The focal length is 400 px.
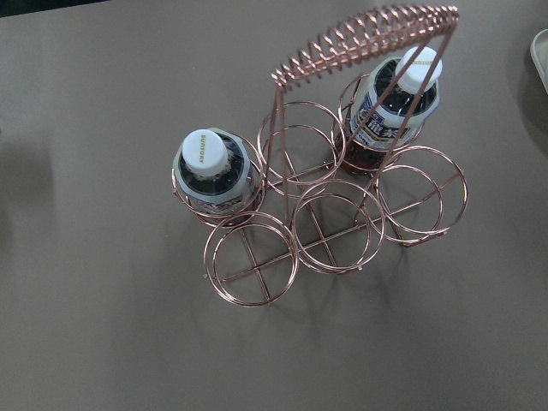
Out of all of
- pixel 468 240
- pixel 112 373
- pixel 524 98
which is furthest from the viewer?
pixel 524 98

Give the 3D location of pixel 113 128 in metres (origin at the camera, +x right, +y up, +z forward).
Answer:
(-0.206, 0.101, 0.509)

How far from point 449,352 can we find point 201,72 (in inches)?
18.10

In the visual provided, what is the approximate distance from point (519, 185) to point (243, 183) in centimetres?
37.6

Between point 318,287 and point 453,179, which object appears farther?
point 453,179

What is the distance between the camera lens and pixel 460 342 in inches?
17.83

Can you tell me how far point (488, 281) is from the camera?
1.540 ft

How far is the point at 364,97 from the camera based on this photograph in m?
0.343

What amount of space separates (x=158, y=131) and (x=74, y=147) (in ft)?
0.350

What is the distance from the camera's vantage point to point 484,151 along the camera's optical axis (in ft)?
1.664

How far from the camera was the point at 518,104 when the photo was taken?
0.523m

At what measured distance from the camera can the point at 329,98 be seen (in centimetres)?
52.3

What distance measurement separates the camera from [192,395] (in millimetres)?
437

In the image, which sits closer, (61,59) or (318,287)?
(318,287)

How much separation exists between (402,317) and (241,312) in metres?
0.186

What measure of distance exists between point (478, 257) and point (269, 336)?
0.265 m

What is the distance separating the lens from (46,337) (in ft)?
1.472

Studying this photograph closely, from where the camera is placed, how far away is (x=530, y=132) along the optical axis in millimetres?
514

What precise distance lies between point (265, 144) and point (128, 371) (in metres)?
0.308

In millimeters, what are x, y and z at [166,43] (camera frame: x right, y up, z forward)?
(-146, 223, 538)

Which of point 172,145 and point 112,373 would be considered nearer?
point 112,373

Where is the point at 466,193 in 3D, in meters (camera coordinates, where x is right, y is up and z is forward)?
(0.236, 0.017, 0.490)

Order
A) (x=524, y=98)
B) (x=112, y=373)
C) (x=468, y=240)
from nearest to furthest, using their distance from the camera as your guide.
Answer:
(x=112, y=373), (x=468, y=240), (x=524, y=98)
